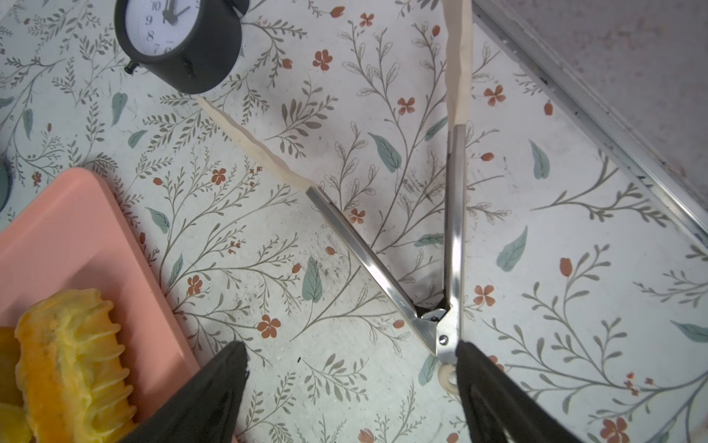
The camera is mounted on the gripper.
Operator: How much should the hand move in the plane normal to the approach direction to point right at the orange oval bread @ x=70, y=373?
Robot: Left 19.8 centimetres, then down 8.4 centimetres
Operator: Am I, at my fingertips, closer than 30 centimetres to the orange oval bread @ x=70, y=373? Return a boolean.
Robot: True
